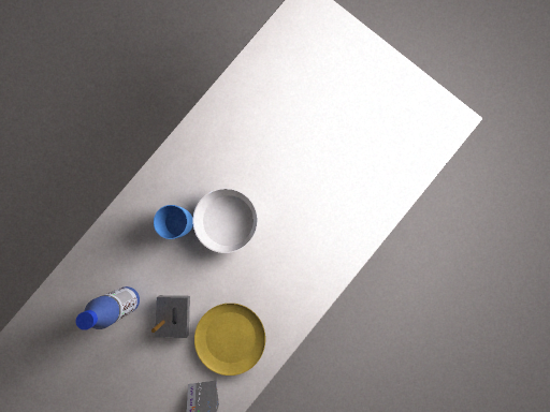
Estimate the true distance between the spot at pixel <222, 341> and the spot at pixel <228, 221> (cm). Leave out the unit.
25.5
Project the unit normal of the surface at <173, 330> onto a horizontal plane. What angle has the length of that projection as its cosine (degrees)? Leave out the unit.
90
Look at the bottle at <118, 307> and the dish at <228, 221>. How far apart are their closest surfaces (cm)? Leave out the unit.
18.0
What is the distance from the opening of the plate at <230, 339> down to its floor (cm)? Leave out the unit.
1.0
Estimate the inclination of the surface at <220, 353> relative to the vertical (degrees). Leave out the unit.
90
